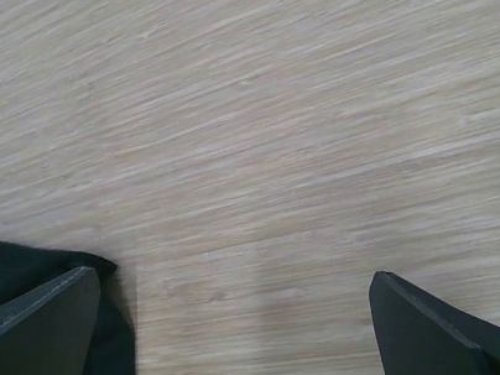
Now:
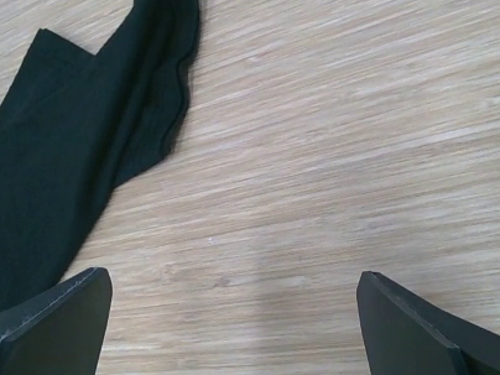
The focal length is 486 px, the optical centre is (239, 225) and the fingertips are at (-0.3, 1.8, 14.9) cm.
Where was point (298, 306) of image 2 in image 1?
[291, 317]
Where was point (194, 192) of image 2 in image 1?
[190, 210]
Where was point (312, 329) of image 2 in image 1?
[305, 339]
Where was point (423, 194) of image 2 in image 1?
[409, 207]
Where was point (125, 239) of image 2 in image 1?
[123, 257]
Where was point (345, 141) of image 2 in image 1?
[334, 158]
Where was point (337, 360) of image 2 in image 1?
[329, 369]
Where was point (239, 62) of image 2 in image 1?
[231, 86]
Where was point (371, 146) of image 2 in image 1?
[359, 163]
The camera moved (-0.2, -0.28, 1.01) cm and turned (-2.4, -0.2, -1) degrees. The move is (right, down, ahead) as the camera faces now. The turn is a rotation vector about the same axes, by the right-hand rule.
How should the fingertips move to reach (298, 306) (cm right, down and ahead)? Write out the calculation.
Same point in image 1: (291, 317)
Lens distortion: small
Corrected for the turn = (291, 317) rotated by (2.4, 0.2, 1) degrees = (291, 297)
Parallax in y = 297 - 306 = -9 px, too small to triangulate
Estimated depth ≈ 22.9 cm
Right of the camera = (x - centre x) × depth / focal length = (298 - 239) × 22.9 / 486 = 2.8 cm
Down from the camera = (y - centre y) × depth / focal length = (306 - 225) × 22.9 / 486 = 3.8 cm
Offset = (right, down, depth) - fingertips = (2.8, 3.8, 22.9) - (-0.3, 1.8, 14.9) = (3.1, 2.0, 8.0) cm
Would the fingertips close on that exact spot? no
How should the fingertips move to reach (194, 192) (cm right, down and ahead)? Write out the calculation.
Same point in image 1: (190, 210)
Lens distortion: small
Corrected for the turn = (190, 210) rotated by (2.4, 0.2, 1) degrees = (192, 189)
Parallax in y = 189 - 192 = -3 px, too small to triangulate
Estimated depth ≈ 27.1 cm
Right of the camera = (x - centre x) × depth / focal length = (194 - 239) × 27.1 / 486 = -2.5 cm
Down from the camera = (y - centre y) × depth / focal length = (192 - 225) × 27.1 / 486 = -1.8 cm
Offset = (right, down, depth) - fingertips = (-2.5, -1.8, 27.1) - (-0.3, 1.8, 14.9) = (-2.2, -3.6, 12.2) cm
Would the fingertips close on that exact spot? no
